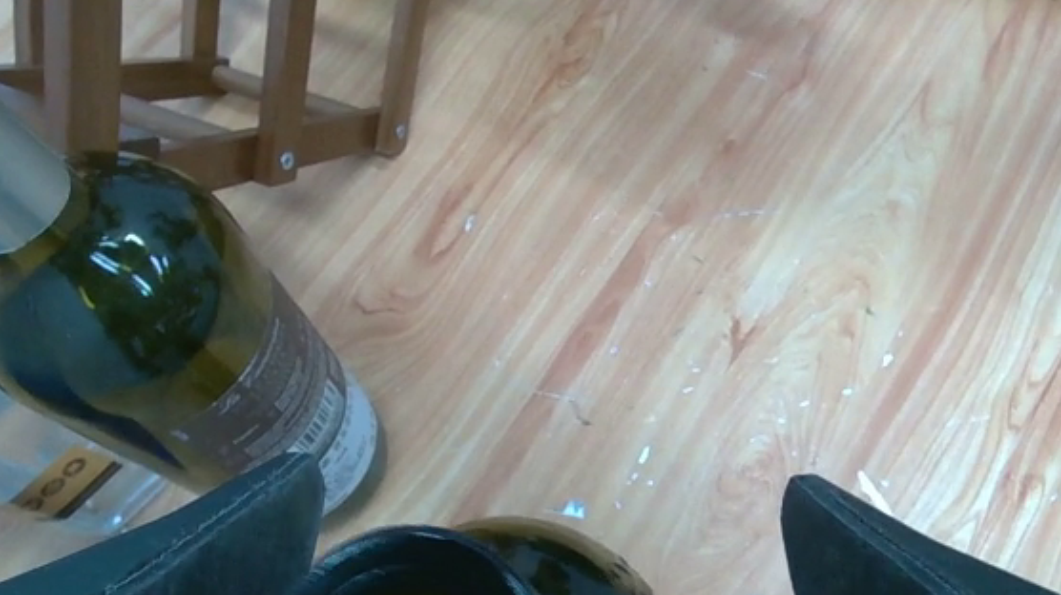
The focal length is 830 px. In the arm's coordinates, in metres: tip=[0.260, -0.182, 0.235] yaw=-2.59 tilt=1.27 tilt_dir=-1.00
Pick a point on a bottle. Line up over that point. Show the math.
Bottle: pixel (136, 328)
Spot straight below the gripper: (561, 523)
Gap right in the image ~ -0.106 m
Gap up in the image ~ 0.047 m
Image right, in the arm's axes = (cos(yaw), sin(yaw)) = (cos(-2.59), sin(-2.59)) = (-0.852, -0.524)
Image up, in the arm's axes = (-sin(yaw), cos(yaw)) = (0.524, -0.852)
Move = gap right * image right + gap up * image up = -0.106 * (-0.852, -0.524) + 0.047 * (0.524, -0.852) = (0.115, 0.016) m
New position = tip + move = (0.260, -0.182) + (0.115, 0.016) = (0.375, -0.166) m
Length of the move = sqrt(0.115**2 + 0.016**2) = 0.116 m
Lined up before the move (within 0.02 m)? 0.116 >= 0.02, so no
